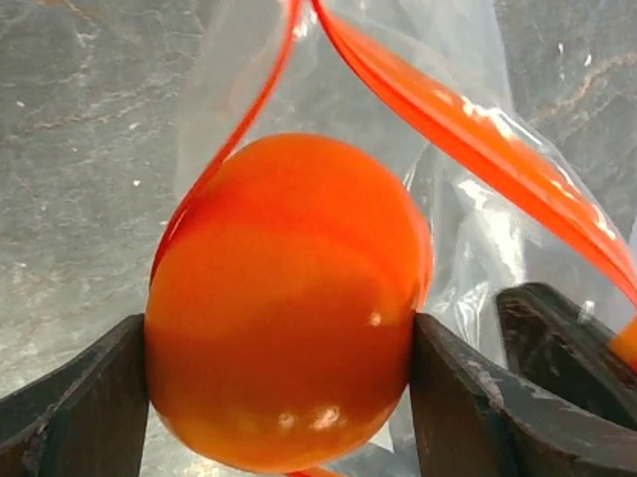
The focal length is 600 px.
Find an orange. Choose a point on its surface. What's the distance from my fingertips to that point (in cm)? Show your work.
Where the fingertips would meet: pixel (279, 328), depth ≈ 14.9 cm
Orange: pixel (290, 278), depth ≈ 12.2 cm
Forward = object depth - fingertip depth = 12.2 - 14.9 = -2.7 cm
Right of the fingertips ≈ 0.3 cm
Down from the fingertips ≈ -1.4 cm
Total distance = √(forward² + right² + down²) = √((-2.7)² + 0.3² + (-1.4)²) = 3.1 cm
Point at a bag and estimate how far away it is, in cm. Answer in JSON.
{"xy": [307, 43], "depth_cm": 32.3}
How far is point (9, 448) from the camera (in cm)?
7.2
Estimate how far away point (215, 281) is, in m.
0.124
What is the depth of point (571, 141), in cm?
52.3
